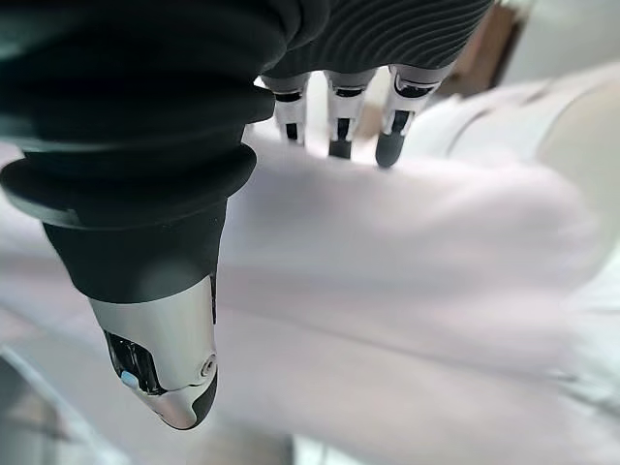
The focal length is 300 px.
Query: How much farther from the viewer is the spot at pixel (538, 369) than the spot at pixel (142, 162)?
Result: Something like 19.1 centimeters.
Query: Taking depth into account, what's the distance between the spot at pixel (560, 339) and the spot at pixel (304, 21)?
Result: Around 31.0 centimeters, point to point.
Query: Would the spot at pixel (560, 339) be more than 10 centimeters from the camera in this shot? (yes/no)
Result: yes
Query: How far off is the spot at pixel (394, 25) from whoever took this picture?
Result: It's 8.4 centimeters away.
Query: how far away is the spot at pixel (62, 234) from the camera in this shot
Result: Around 7.4 centimeters.
